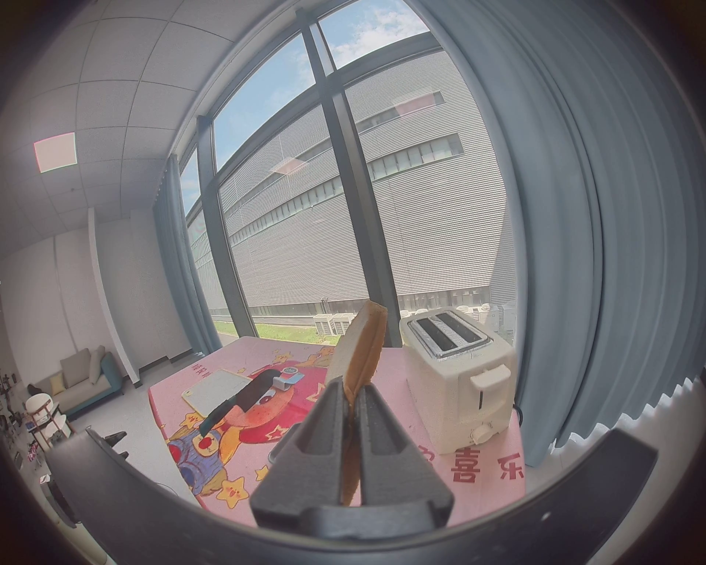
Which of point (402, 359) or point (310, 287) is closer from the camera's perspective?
point (402, 359)

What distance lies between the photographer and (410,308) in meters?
0.929

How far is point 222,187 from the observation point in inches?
57.60

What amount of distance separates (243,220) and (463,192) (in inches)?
60.67

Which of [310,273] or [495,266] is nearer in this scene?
[495,266]

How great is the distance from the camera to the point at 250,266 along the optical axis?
4.979 feet

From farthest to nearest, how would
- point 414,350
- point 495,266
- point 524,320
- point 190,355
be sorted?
point 190,355 → point 495,266 → point 524,320 → point 414,350

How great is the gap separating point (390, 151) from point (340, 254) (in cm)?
57.8

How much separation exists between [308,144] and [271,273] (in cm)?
92.9

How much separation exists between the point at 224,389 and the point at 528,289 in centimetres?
101.9

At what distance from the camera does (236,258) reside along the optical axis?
1.601 m

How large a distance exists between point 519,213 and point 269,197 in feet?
4.484

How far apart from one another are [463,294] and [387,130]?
0.838 metres

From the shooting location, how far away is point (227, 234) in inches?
62.68

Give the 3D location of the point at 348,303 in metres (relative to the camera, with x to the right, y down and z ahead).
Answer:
(-0.018, 0.130, 1.092)

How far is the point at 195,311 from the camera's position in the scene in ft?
6.174

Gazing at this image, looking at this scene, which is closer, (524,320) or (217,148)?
(524,320)

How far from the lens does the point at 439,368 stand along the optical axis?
21.4 cm

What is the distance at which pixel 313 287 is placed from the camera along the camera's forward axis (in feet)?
3.932

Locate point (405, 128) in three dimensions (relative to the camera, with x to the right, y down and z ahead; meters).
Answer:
(0.243, -0.690, 0.703)

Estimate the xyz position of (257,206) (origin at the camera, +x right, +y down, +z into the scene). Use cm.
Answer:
(-69.8, -55.7, 127.8)

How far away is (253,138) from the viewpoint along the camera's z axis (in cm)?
105.0

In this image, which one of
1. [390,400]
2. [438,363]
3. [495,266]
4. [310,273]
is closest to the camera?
[438,363]
